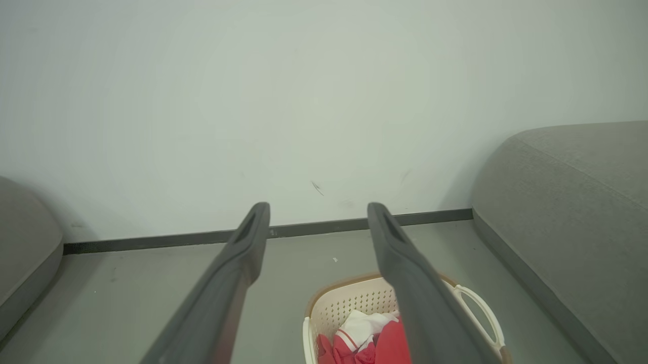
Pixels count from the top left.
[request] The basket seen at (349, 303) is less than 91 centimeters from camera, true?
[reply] yes
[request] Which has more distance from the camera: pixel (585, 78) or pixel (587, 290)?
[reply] Of pixel (587, 290) and pixel (585, 78), the more remote from the camera is pixel (585, 78).
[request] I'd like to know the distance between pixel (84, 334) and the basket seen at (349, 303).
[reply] The direct distance between pixel (84, 334) and the basket seen at (349, 303) works out to 60 centimeters.
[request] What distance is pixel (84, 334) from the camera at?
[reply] As far as I can tell, pixel (84, 334) is 53 centimeters from the camera.
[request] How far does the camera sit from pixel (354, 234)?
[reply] Pixel (354, 234) has a depth from the camera of 78 centimeters.
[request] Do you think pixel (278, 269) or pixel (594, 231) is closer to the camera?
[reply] In the depth comparison of pixel (278, 269) and pixel (594, 231), the closer one is pixel (594, 231).
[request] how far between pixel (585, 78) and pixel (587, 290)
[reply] The estimated distance from pixel (587, 290) to pixel (585, 78) is 52 centimeters.
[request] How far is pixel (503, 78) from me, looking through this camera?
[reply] Measured from the camera, pixel (503, 78) is 57 centimeters away.
